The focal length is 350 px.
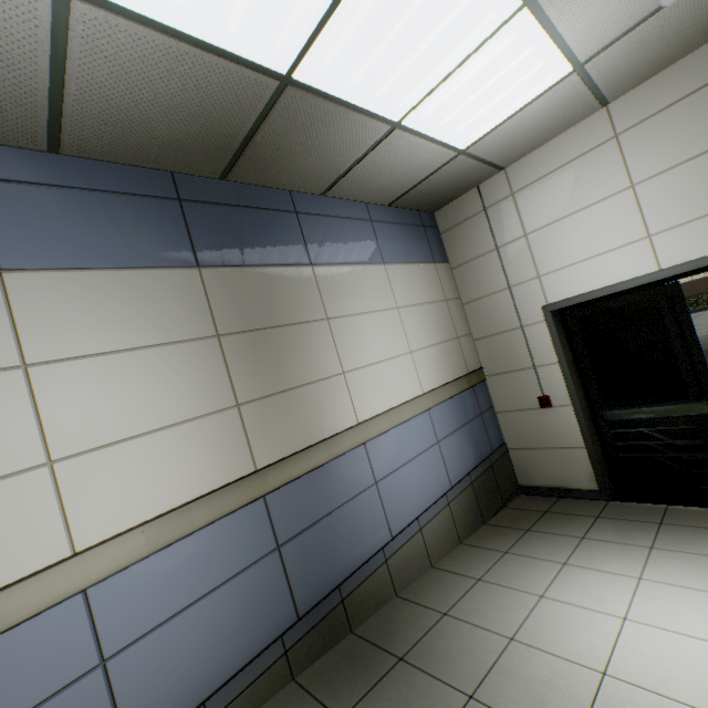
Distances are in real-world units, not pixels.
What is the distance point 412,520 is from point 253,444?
1743 mm

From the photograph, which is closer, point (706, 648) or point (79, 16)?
point (79, 16)

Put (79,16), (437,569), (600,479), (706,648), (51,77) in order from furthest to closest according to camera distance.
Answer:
(600,479)
(437,569)
(706,648)
(51,77)
(79,16)

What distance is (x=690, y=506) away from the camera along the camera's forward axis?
135 inches

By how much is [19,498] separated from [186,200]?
78.8 inches

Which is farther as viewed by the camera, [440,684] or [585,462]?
[585,462]

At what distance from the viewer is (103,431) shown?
1919 mm

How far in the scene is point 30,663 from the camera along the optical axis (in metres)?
1.57

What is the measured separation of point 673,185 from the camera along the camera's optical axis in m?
3.12

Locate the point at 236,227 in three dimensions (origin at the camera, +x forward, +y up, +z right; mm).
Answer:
(2738, 980, -911)

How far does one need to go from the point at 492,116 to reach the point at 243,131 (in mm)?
2052

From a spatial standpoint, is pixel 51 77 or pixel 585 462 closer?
pixel 51 77

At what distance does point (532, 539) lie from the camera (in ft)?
11.2

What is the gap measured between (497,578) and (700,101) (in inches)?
168

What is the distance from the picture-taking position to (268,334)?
2717 millimetres

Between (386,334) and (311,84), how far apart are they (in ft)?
7.05

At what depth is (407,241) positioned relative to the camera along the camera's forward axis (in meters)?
4.24

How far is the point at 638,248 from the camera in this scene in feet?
11.0

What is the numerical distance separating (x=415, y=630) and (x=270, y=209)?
11.2 ft

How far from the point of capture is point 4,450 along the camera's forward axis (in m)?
1.66

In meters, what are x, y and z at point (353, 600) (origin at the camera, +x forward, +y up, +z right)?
(2.67, -1.86, 0.00)

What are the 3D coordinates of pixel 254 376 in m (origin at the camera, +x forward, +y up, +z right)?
(2.57, -0.16, -0.72)

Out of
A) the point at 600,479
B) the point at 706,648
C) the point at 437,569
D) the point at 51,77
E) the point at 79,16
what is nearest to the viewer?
the point at 79,16
